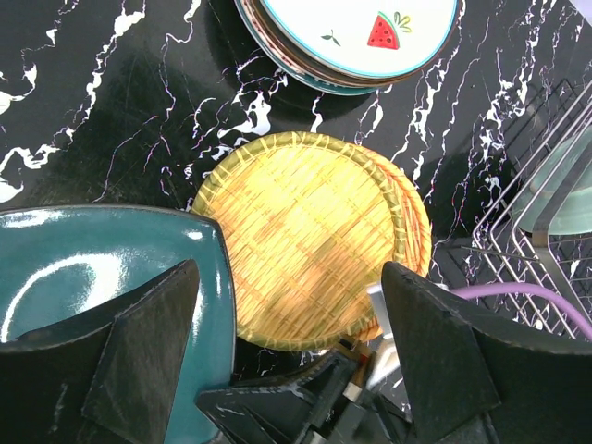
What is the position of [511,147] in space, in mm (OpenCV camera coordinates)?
(272, -99, 455)

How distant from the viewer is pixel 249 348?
31.3 cm

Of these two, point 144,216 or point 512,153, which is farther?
point 512,153

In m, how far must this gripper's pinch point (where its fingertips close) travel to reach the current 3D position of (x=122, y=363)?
0.08

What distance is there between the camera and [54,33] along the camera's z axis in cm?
26.2

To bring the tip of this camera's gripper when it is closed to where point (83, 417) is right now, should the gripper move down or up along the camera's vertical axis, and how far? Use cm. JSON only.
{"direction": "down", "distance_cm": 1.8}

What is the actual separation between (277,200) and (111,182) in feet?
0.42

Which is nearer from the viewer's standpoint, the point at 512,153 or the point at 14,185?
the point at 14,185

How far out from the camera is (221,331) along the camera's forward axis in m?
0.27

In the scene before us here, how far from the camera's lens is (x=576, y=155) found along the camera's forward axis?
1.140 ft

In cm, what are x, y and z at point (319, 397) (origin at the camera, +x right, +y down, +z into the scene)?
(1.5, 11.2, 23.5)

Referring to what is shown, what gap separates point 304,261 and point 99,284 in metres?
0.15

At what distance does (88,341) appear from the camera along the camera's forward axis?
0.07m

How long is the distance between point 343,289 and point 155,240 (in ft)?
0.52

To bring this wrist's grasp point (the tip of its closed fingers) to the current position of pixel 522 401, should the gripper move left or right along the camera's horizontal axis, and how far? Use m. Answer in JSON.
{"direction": "right", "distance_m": 0.040}

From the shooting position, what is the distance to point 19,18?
25.4cm

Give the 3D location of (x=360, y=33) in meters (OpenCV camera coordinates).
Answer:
(0.053, -0.162, 0.303)

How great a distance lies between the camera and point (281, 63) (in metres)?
0.31

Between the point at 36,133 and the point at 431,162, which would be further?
the point at 431,162

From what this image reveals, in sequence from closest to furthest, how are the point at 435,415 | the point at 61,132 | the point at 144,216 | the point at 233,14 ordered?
the point at 435,415, the point at 144,216, the point at 61,132, the point at 233,14

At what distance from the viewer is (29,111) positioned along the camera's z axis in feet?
0.83

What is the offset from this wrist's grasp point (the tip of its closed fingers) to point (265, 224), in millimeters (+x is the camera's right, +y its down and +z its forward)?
(-23, -20, 142)

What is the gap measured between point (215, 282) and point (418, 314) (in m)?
0.18

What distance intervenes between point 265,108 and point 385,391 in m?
0.30

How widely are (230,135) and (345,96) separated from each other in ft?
0.41

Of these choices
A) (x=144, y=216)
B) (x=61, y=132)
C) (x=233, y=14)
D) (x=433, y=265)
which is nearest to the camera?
(x=144, y=216)

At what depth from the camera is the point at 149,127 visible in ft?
0.94
